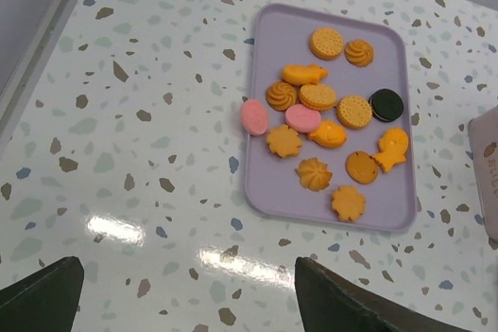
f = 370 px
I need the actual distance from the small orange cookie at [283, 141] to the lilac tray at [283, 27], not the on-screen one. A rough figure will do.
approximately 7 inches
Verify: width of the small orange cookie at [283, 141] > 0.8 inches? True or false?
true
